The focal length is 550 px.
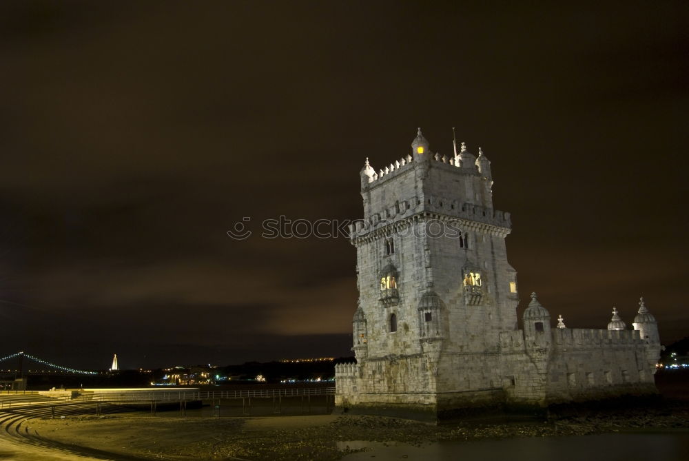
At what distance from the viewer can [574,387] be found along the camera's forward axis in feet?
125

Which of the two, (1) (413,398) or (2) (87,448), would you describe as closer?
(2) (87,448)

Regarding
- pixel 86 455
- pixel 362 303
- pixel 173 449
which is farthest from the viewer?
pixel 362 303

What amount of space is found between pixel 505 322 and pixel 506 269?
13.6 ft

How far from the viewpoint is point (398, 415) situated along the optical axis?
37.3 m

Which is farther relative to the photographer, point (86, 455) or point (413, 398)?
point (413, 398)

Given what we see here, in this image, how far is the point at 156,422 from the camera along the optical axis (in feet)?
135

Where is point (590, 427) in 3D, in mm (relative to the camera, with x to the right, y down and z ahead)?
(14816, 11886, 32906)

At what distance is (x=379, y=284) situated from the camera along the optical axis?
4100 centimetres

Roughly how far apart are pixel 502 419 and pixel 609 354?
36.9 ft

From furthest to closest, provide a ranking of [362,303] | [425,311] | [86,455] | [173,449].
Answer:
[362,303] → [425,311] → [173,449] → [86,455]

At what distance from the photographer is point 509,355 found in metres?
38.3

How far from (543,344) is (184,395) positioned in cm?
3626

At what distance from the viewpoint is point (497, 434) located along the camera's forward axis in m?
30.9

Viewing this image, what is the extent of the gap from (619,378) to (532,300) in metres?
11.0

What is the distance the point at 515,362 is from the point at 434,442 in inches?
453

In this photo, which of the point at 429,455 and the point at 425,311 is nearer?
the point at 429,455

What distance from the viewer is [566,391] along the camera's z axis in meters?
37.5

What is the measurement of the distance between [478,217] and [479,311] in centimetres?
693

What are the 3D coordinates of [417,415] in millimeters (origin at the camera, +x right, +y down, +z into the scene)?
(4804, 12135, 35719)

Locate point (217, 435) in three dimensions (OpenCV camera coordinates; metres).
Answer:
(-7.71, 12.41, 33.09)

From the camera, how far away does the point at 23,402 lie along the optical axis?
45594mm

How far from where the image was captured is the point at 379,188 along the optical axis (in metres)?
43.4
